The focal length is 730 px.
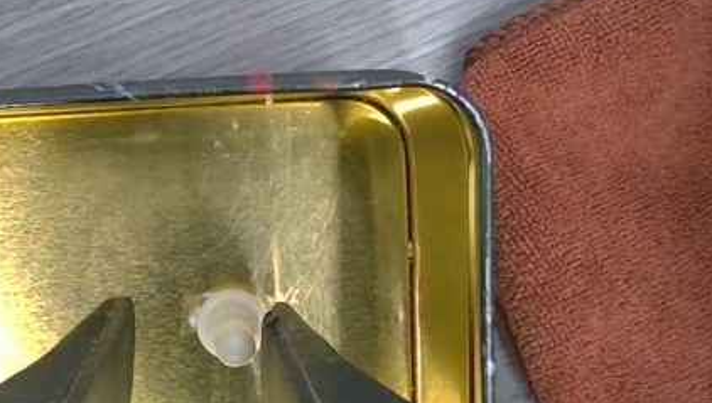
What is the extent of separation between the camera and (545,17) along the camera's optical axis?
0.535 ft

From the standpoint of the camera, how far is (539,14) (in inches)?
6.46

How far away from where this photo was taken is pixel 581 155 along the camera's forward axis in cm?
16.3

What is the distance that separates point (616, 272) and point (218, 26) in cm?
9.8

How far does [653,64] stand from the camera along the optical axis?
0.164 m

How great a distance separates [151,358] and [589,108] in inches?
4.28

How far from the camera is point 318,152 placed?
167 mm

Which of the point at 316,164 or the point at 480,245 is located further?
the point at 316,164

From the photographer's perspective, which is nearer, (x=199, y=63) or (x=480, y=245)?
(x=480, y=245)

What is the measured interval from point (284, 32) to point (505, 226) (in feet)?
0.209

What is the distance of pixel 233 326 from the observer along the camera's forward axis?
157 millimetres

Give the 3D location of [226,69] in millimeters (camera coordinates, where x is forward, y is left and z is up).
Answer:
(164, 29, 30)

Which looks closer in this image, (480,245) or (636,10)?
(480,245)

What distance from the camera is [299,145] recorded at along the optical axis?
0.166 meters

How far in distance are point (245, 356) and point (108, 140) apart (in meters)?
0.057

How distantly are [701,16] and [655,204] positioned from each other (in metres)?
0.040

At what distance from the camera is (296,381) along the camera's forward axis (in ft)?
0.319

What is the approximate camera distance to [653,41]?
16.4cm

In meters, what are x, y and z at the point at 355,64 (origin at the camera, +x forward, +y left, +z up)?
(0.170, 0.001, 0.031)

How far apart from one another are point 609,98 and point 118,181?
10.5cm

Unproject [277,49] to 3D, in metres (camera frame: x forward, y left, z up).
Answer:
(0.166, 0.018, 0.034)
